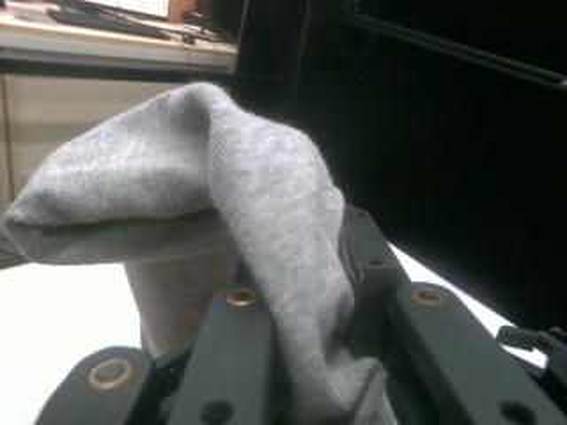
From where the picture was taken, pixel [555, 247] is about 110 cm away.
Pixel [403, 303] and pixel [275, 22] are 155 cm apart.
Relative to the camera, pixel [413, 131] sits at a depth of 135 cm.
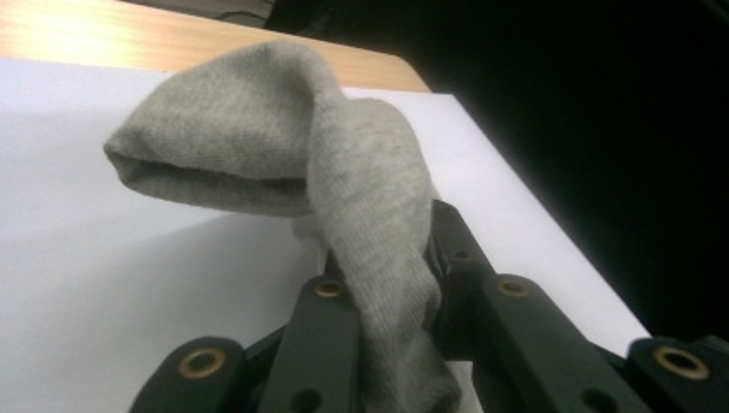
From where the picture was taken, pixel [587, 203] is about 102 cm away.
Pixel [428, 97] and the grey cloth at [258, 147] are 43 cm apart.
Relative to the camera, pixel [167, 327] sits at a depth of 16 cm.
